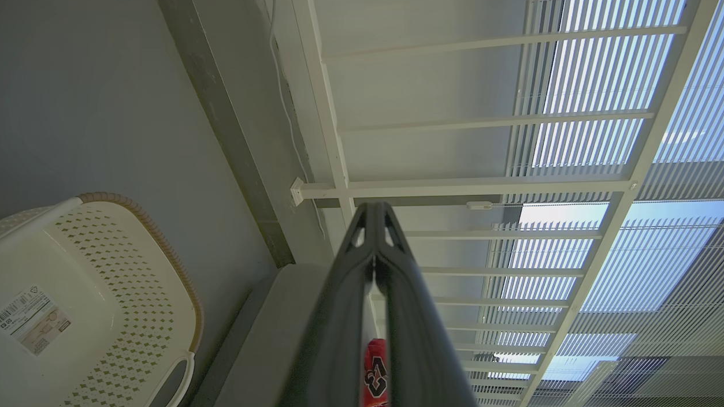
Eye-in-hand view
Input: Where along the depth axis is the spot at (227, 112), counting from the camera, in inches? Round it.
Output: about 25 inches
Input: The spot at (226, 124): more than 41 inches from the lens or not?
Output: no
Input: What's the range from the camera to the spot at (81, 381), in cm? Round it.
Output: about 39 centimeters
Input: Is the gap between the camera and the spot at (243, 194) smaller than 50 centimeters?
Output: no
